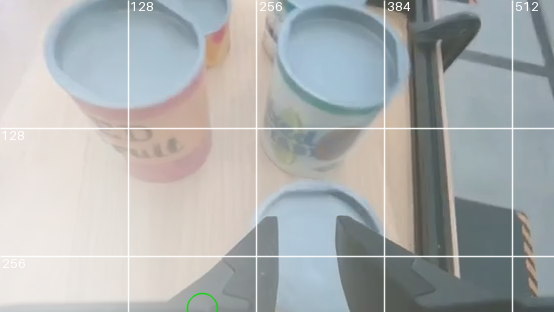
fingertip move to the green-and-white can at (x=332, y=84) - 15 mm to the right, 44 mm up, 61 mm forward
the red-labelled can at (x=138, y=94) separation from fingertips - 92 mm
